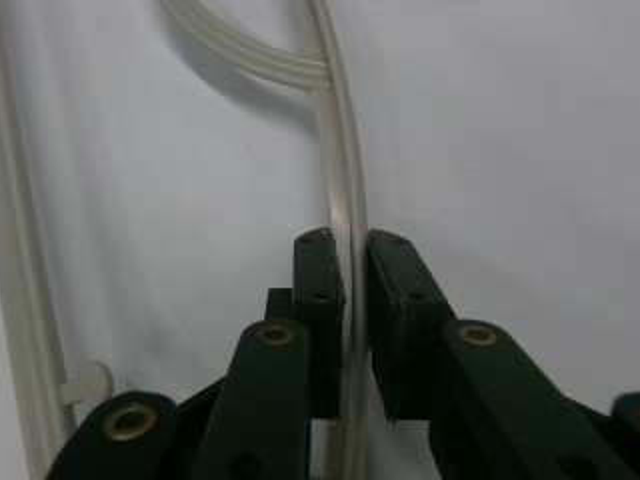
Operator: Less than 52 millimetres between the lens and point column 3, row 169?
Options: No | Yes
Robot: No
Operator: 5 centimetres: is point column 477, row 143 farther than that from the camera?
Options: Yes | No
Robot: Yes
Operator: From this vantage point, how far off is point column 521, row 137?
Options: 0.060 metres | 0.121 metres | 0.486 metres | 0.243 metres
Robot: 0.121 metres
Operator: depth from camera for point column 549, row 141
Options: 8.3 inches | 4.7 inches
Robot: 4.7 inches
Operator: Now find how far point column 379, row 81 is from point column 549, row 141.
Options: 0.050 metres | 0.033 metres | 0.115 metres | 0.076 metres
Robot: 0.050 metres
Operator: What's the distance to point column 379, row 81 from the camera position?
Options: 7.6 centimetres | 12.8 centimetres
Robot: 12.8 centimetres
